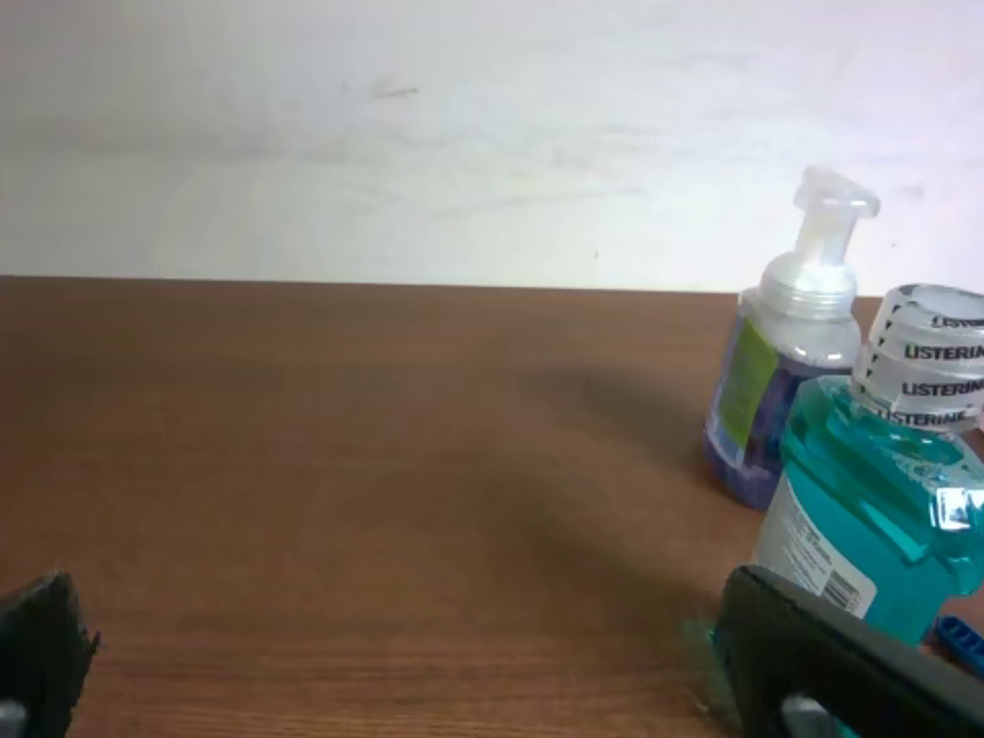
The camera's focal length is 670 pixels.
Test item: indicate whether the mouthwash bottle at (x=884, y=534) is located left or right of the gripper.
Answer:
right
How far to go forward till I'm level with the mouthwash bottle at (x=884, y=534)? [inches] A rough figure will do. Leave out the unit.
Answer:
4
